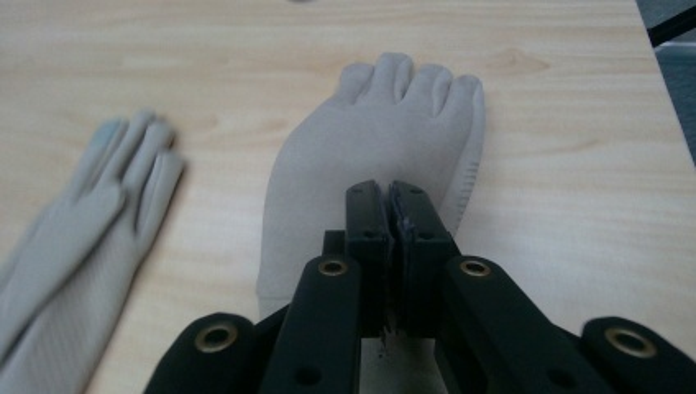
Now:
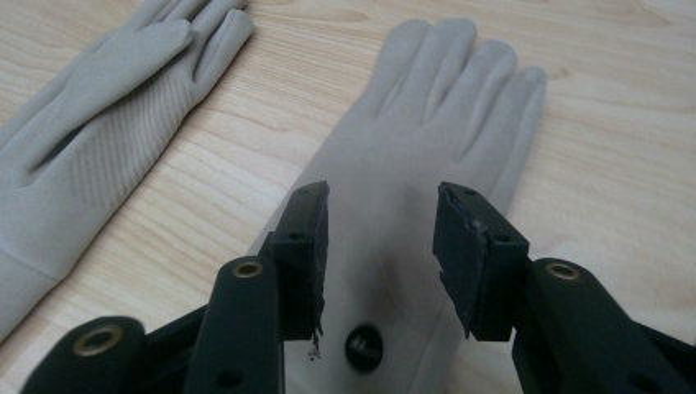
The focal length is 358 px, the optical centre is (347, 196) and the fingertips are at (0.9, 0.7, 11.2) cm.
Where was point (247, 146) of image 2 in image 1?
[198, 287]
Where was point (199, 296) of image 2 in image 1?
out of view
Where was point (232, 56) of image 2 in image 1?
[169, 196]
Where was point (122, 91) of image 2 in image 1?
[66, 272]
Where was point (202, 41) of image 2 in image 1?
[137, 194]
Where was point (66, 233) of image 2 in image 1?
out of view
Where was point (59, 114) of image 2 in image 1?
[9, 311]
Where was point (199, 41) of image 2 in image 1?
[134, 195]
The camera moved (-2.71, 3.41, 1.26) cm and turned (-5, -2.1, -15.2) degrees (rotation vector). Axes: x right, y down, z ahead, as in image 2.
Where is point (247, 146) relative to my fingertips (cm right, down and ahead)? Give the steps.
Same point in image 1: (198, 287)
Lens distortion: small
Without the rotation = (198, 287) rotated by (5, 2.1, 15.2) degrees = (201, 215)
Parallax in y = 215 - 146 = 69 px
Pixels from centre = 215 - 196 = 19 px
Depth = (focal length × move down - pixels from centre × move ahead) / parallax = (358 × 3.41 - 19 × 1.26) / 69 = (1220.78 - 23.94) / 69 = 1196.84 / 69 = 17.3 cm
Right of the camera = (x - centre x) × depth / focal length = (247 - 347) × 17.3 / 358 = -4.8 cm
Down from the camera = (y - centre y) × depth / focal length = (146 - 196) × 17.3 / 358 = -2.4 cm
Offset = (right, down, depth) - fingertips = (-4.8, -2.4, 17.3) - (0.9, 0.7, 11.2) = (-5.7, -3.1, 6.1) cm
Between the fingers? no
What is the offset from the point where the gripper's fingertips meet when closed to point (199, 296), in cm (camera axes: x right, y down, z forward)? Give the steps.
Same point in image 1: out of view, so can't triangulate
Depth ≈ 14.0 cm
Right of the camera = (x - centre x) × depth / focal length = (199 - 347) × 14.0 / 358 = -5.8 cm
Down from the camera = (y - centre y) × depth / focal length = (296 - 196) × 14.0 / 358 = 3.9 cm
Offset = (right, down, depth) - fingertips = (-5.8, 3.9, 14.0) - (0.9, 0.7, 11.2) = (-6.7, 3.2, 2.8) cm
Between the fingers? no
